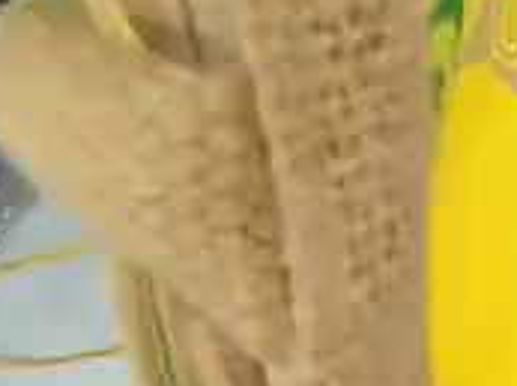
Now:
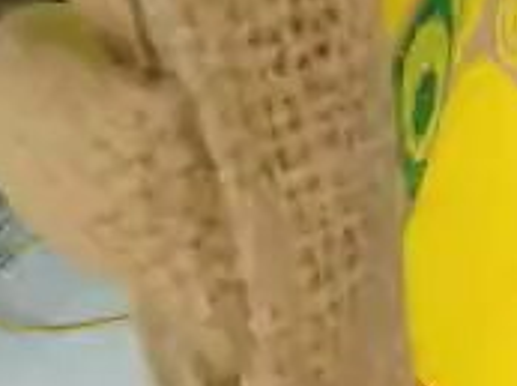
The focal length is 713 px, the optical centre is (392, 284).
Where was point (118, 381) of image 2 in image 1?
out of view
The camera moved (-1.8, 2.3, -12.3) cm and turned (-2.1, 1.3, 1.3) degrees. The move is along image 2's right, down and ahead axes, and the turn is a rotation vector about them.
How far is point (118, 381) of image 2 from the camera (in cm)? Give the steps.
Same point in image 1: out of view, so can't triangulate
Depth by eye ≈ 142.2 cm
